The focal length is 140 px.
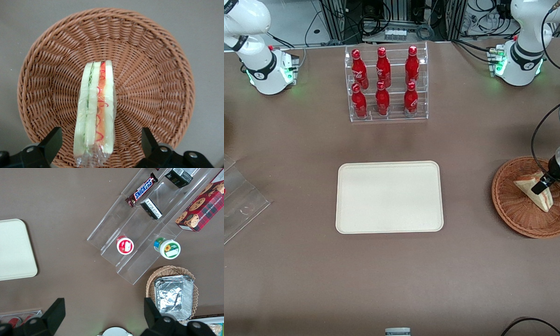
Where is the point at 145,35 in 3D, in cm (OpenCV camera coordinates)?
(5.4, -8.4, 22.6)

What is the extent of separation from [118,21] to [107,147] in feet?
0.61

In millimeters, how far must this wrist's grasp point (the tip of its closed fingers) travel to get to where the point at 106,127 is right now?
8

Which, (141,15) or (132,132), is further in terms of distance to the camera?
(132,132)

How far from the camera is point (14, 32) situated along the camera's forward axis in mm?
256

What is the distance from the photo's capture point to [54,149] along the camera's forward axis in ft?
0.42

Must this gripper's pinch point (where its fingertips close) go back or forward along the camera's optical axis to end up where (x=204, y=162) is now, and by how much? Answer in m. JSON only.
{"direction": "back", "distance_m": 0.075}

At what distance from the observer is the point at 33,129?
23.1 cm

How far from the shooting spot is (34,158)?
9.4cm

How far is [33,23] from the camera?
255 millimetres

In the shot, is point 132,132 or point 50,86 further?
point 132,132

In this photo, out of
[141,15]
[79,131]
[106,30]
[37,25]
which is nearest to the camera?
[79,131]

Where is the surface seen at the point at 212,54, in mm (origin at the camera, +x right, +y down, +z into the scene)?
(204, -64, 278)

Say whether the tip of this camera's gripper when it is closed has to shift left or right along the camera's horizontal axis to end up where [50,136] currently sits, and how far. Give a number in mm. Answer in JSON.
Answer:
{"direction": "left", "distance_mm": 46}

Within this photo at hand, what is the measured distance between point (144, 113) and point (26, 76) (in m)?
0.22

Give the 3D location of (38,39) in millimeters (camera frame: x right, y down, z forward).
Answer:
(-115, -72, 209)

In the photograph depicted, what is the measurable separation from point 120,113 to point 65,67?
139mm

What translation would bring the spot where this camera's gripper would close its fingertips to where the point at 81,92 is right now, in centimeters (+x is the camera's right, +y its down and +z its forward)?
(-3.5, -4.3, 3.8)

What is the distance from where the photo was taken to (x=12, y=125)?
0.28 meters

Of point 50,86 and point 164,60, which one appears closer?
point 164,60

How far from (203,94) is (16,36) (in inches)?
15.50

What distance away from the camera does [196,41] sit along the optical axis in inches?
10.74

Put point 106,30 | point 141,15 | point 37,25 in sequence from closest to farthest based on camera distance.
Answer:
point 141,15, point 106,30, point 37,25

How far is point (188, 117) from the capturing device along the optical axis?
0.753 feet

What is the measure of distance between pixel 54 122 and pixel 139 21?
0.773 ft

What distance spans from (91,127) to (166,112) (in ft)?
0.53

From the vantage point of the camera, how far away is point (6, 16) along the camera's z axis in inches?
9.89
